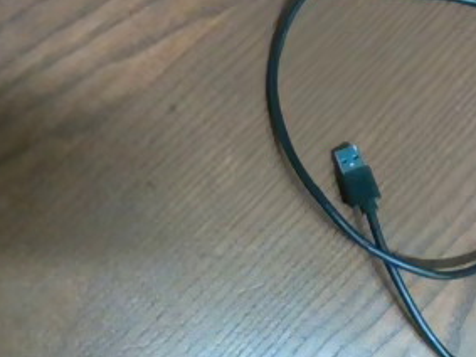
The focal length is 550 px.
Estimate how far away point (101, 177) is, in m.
0.249
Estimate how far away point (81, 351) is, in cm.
23.6
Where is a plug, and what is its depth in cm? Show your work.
Pixel: (359, 186)
Opposite edges: (343, 143), (366, 212)
Apparent span = sqrt((366 - 343)^2 + (212 - 143)^2) = 73 px
Actual span ≈ 3.7 cm
Distance = focal length * actual span / apparent span = 550 * 3.7 / 73 = 27.9 cm
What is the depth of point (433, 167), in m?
0.288
